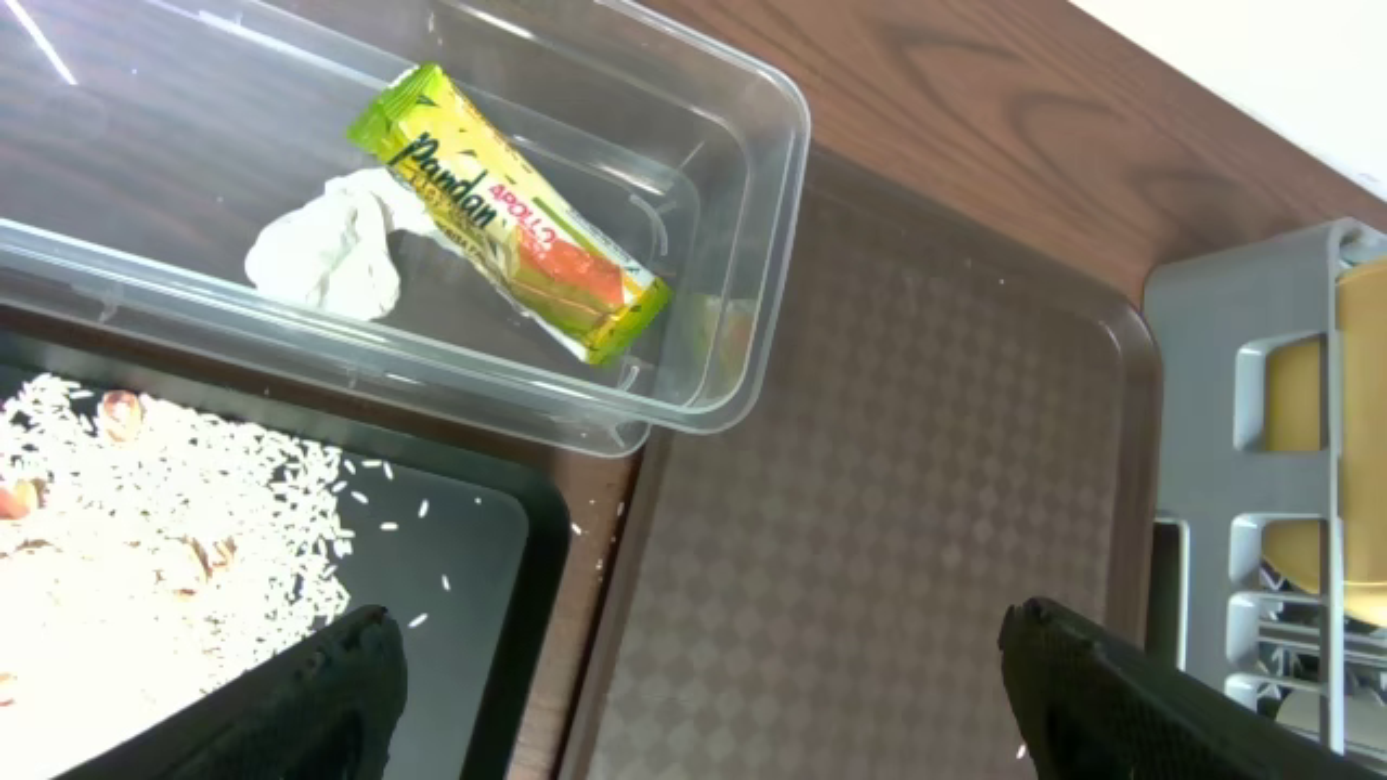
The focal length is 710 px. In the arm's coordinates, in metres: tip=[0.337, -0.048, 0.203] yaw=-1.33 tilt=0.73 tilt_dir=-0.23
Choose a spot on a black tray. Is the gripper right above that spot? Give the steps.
Black tray: pixel (488, 596)
Going straight down, the gripper lands at: (501, 558)
Gap right in the picture ≈ -0.004 m
Gap up in the picture ≈ -0.015 m
Picture right, in the arm's axes = (cos(yaw), sin(yaw)) = (cos(-1.33), sin(-1.33)) = (0.238, -0.971)
Picture up, in the arm's axes = (-sin(yaw), cos(yaw)) = (0.971, 0.238)
Move = gap right × picture right + gap up × picture up = -0.004 × (0.238, -0.971) + (-0.015) × (0.971, 0.238) = (-0.016, 0.000) m
Target = tip + move = (0.337, -0.048) + (-0.016, 0.000) = (0.321, -0.048) m
Length of the move = √((-0.016)² + 0.000²) = 0.016 m
Lined up (within 0.02 m)? 0.016 < 0.02, so yes
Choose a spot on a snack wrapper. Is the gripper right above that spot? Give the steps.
Snack wrapper: pixel (510, 213)
Going straight down, the gripper lands at: (501, 558)
Gap right in the picture ≈ -0.007 m
Gap up in the picture ≈ 0.141 m
Picture right, in the arm's axes = (cos(yaw), sin(yaw)) = (cos(-1.33), sin(-1.33)) = (0.238, -0.971)
Picture up, in the arm's axes = (-sin(yaw), cos(yaw)) = (0.971, 0.238)
Move = gap right × picture right + gap up × picture up = -0.007 × (0.238, -0.971) + 0.141 × (0.971, 0.238) = (0.135, 0.040) m
Target = tip + move = (0.337, -0.048) + (0.135, 0.040) = (0.472, -0.008) m
Length of the move = √(0.135² + 0.040²) = 0.141 m
Lined up (within 0.02 m)? 0.141 ≥ 0.02, so no
